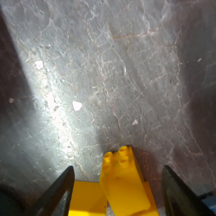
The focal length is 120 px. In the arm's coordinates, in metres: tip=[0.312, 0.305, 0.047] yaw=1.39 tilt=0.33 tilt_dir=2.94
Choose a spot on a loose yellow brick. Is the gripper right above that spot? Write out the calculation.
Loose yellow brick: pixel (123, 178)
Where the gripper would land: (114, 166)
Error right in the picture ~ 0.006 m
Error up in the picture ~ -0.007 m
Picture right, in the arm's axes = (cos(yaw), sin(yaw)) = (cos(1.39), sin(1.39)) = (0.180, 0.984)
Picture up, in the arm's axes = (-sin(yaw), cos(yaw)) = (-0.984, 0.180)
Move = error right * picture right + error up * picture up = 0.006 * (0.180, 0.984) + (-0.007) * (-0.984, 0.180) = (0.008, 0.005) m
Target = tip + move = (0.312, 0.305) + (0.008, 0.005) = (0.320, 0.310) m
Length of the move = sqrt(0.008**2 + 0.005**2) = 0.009 m
Lined up (within 0.02 m)? 0.009 < 0.02, so yes
